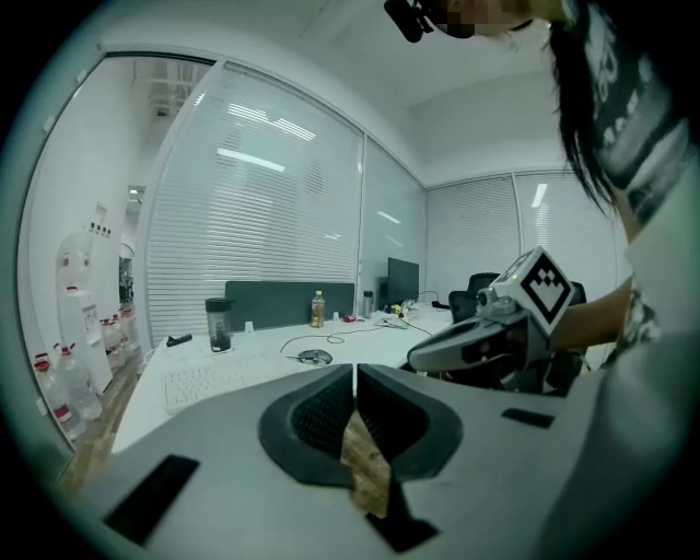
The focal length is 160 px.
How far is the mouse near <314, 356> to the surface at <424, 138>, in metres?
3.212
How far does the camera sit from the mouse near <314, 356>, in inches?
20.6
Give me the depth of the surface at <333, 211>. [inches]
42.7
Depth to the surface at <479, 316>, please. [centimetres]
18.8
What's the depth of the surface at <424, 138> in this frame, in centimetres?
202.2
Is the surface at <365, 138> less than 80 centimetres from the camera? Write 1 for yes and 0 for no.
0
